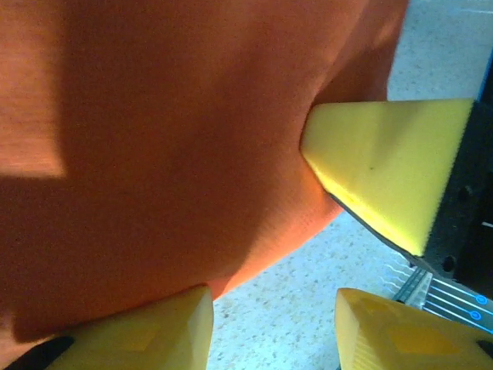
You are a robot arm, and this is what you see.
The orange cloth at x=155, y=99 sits 0.063 metres from the gripper's fingertips.
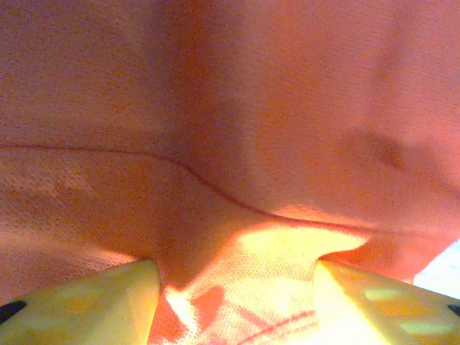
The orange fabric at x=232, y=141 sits 0.045 metres from the gripper's fingertips.
